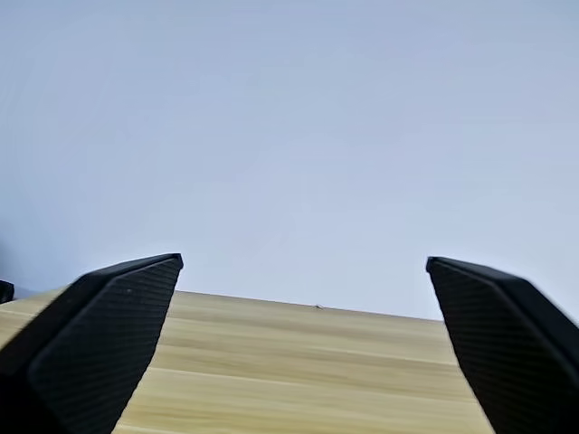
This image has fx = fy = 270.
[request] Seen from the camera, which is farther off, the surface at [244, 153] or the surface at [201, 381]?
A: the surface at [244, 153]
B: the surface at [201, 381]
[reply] A
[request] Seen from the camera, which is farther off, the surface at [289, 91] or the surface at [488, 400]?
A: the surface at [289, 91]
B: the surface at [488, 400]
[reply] A
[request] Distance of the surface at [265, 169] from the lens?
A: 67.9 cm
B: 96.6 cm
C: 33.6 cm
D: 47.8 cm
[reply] A
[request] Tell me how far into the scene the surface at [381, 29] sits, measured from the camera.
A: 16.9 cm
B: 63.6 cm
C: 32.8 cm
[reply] B
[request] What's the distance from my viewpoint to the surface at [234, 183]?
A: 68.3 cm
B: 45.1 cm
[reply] A
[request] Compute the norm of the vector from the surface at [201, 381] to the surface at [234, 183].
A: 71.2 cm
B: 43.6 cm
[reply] B
